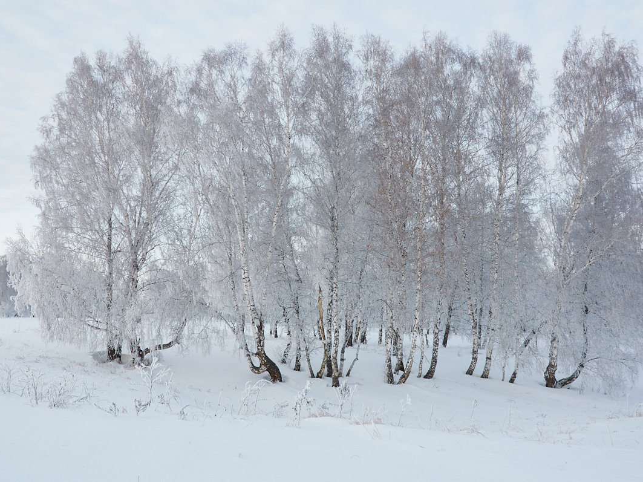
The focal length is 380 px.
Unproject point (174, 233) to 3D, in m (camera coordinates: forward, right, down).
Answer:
(12.40, -4.71, -0.23)

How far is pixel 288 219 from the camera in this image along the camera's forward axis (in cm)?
1324

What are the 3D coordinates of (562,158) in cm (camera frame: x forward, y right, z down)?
(1315, 841, -289)

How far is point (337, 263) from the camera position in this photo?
39.2 ft

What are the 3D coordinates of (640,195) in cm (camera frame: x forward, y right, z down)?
(1279, 1086, -154)

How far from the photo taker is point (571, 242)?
43.6 feet

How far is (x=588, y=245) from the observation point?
41.3 ft

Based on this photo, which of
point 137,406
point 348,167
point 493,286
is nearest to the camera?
point 137,406

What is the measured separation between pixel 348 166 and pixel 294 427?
8.47 metres

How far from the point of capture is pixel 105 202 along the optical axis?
1161 centimetres

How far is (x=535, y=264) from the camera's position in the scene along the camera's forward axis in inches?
588

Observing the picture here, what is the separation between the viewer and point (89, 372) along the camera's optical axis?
395 inches

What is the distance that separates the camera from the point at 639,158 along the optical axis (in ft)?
39.8

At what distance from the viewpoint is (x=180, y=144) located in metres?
11.3

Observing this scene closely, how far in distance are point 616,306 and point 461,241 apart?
5.42 m

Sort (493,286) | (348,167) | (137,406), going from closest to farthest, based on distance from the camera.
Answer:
(137,406) → (348,167) → (493,286)

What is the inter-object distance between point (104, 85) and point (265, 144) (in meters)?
5.72

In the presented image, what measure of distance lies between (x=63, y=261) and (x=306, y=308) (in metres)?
7.55

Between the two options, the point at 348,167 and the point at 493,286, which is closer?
the point at 348,167

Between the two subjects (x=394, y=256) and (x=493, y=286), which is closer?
(x=394, y=256)

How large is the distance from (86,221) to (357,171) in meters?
8.48

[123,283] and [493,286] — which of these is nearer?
[123,283]

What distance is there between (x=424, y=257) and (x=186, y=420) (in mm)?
8647
